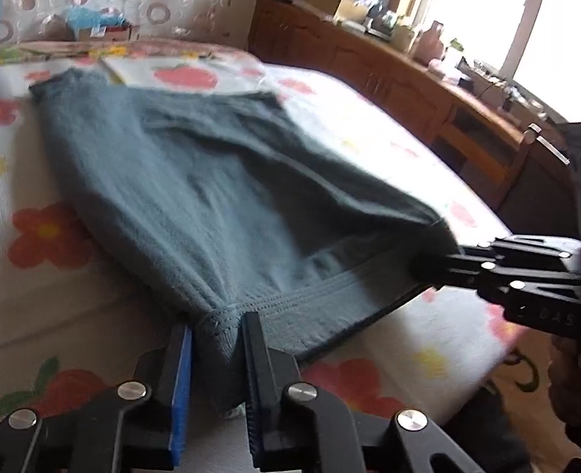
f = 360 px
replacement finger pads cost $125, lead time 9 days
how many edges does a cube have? 12 edges
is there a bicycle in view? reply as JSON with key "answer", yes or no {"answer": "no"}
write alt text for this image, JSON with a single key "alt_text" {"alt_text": "Black robot grippers holding the edge of a grey-blue cloth on a flower-print surface"}
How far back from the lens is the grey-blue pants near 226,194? 8.4 inches.
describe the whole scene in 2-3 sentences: A grey-blue piece of fabric, possibly a garment, is spread on a pale surface with a colourful flower print. Black gripper parts with shiny bolts reach in from the bottom and right, holding its near edge. Brown wooden furniture with small items on top stands in the background near a bright window.
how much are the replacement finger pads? The replacement finger pads cost $125.
